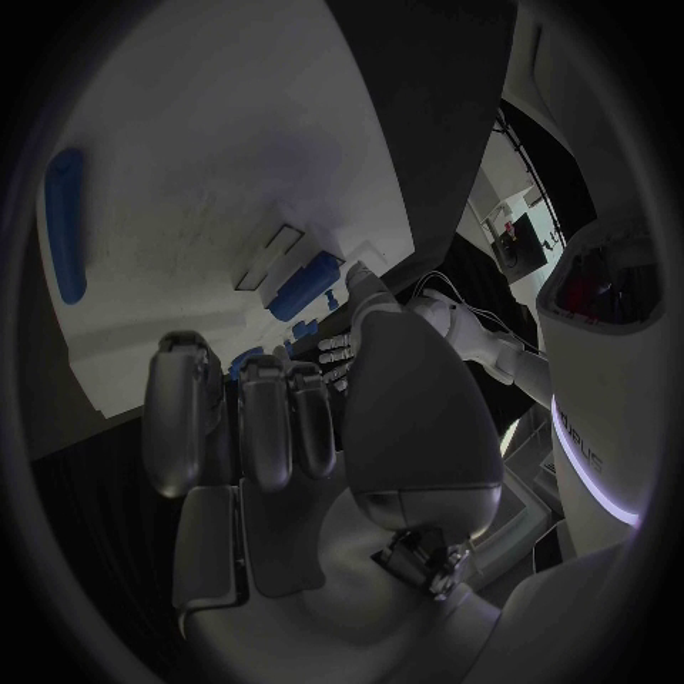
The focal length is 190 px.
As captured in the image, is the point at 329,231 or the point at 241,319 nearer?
the point at 329,231

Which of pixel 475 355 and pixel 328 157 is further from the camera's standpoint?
pixel 475 355

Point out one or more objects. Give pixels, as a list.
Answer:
- board (215, 143)

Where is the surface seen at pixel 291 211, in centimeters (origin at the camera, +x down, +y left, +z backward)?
(-6.1, 2.7, -10.2)

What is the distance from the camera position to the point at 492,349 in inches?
17.53

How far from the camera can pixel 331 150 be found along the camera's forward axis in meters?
0.08

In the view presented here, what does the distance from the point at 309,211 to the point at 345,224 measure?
41 mm

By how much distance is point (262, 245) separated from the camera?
100 millimetres

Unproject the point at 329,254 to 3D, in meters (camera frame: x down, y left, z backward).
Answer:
(-0.050, 0.005, -0.132)

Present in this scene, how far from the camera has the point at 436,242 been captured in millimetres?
341

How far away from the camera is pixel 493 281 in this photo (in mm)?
1112

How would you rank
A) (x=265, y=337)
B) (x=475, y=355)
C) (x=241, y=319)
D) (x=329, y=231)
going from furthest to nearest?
(x=475, y=355)
(x=265, y=337)
(x=241, y=319)
(x=329, y=231)

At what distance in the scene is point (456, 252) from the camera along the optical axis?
1.20m

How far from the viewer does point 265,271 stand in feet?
0.40

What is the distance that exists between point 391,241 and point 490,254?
1483 millimetres

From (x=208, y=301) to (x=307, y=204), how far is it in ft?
0.31

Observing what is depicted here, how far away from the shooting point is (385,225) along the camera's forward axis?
180 mm

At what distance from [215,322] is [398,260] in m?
0.28
